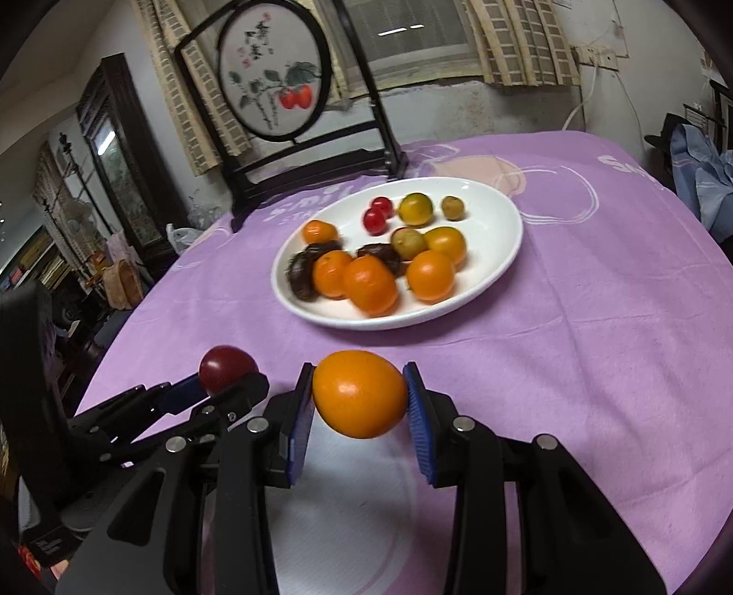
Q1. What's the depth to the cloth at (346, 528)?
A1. 12.3cm.

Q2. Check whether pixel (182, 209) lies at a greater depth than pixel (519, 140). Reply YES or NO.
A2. YES.

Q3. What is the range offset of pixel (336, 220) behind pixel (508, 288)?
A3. 14.6cm.

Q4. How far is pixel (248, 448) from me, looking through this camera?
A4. 6.4cm.

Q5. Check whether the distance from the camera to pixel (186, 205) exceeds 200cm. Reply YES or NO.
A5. NO.

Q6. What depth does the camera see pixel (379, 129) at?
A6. 40.2cm.

